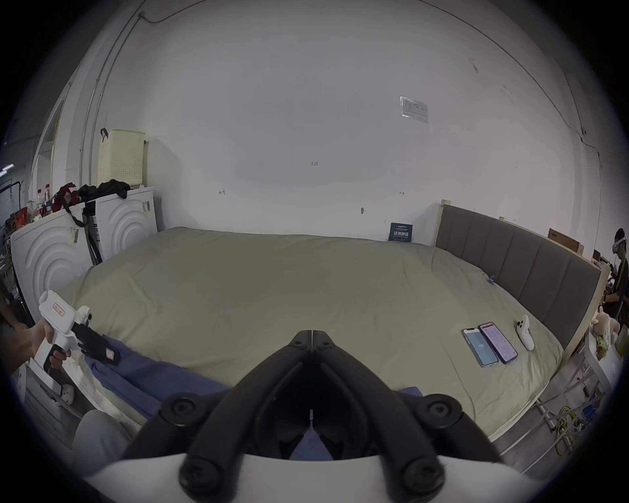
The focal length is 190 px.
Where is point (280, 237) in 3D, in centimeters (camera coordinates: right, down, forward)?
(-19.7, -8.1, 106.9)

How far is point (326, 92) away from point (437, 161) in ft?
2.952

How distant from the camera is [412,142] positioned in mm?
1016

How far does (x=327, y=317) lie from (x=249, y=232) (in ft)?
3.205

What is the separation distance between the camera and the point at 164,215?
1208 millimetres

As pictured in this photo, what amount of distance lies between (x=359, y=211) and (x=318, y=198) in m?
0.286

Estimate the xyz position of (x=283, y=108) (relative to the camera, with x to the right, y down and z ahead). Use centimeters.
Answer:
(-20.2, -92.4, 96.3)

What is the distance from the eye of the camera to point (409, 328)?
42.3 centimetres

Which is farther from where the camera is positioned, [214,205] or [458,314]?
[214,205]

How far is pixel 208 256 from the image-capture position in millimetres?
737

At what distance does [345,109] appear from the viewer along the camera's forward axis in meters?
0.963

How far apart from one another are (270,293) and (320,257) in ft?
1.122

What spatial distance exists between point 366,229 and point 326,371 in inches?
48.49

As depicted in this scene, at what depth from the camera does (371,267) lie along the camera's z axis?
75.9cm

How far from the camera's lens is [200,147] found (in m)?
1.035

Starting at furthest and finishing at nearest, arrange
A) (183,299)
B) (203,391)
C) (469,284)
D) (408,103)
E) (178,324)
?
(408,103)
(469,284)
(183,299)
(178,324)
(203,391)

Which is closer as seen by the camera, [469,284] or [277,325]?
[277,325]

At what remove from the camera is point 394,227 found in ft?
4.019

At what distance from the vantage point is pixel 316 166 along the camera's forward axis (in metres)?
1.101

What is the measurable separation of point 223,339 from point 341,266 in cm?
52.8

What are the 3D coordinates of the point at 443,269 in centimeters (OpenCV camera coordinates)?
(61.4, 8.3, 75.4)

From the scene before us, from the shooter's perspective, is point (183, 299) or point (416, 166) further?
point (416, 166)

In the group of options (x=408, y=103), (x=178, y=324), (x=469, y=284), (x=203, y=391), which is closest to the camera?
(x=203, y=391)
